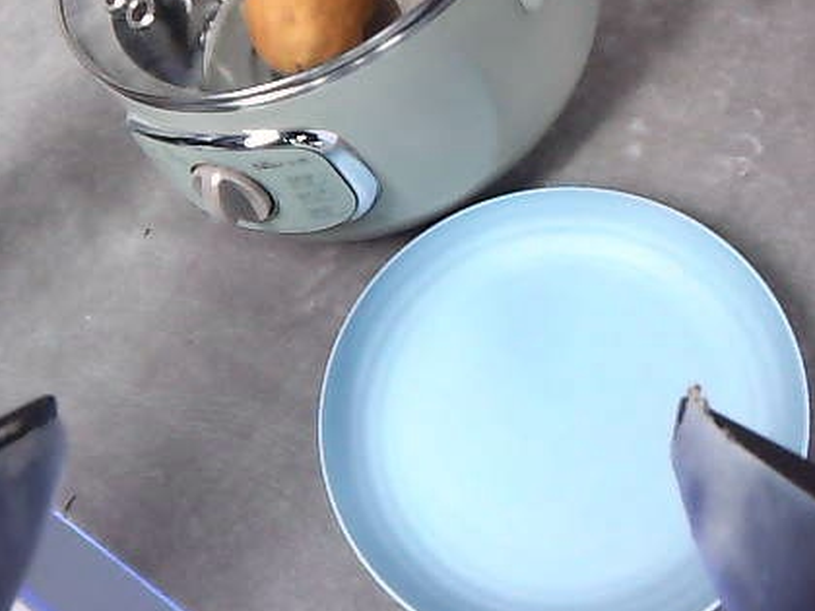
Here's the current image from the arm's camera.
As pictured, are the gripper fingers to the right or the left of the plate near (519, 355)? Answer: Left.
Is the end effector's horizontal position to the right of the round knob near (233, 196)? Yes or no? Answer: Yes.
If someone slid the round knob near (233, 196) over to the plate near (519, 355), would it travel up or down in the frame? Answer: Down.
